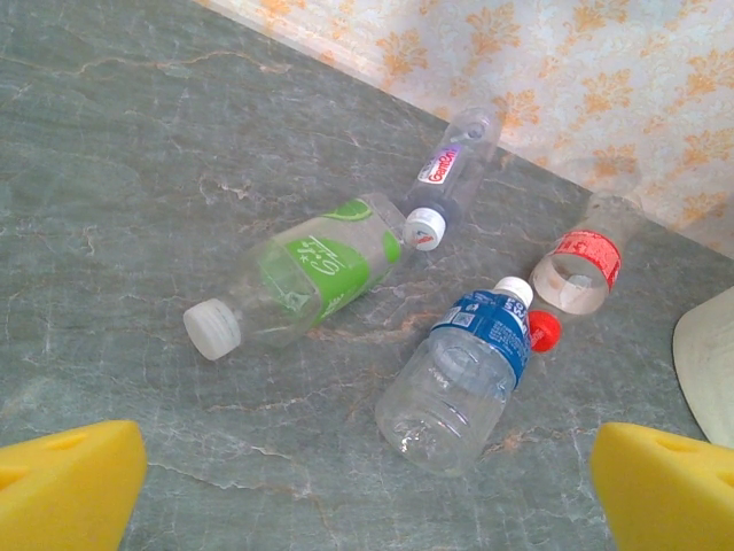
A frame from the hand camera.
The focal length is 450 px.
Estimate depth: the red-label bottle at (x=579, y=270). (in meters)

0.374 m or so.

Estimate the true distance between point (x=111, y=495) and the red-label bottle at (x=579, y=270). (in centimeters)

Around 37.3 cm.

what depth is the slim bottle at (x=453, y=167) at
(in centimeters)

37.6 cm, roughly.

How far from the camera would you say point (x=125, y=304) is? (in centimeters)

Approximately 27.2 cm.

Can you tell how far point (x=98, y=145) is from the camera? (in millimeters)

322 mm from the camera.

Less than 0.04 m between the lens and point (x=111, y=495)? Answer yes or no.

No

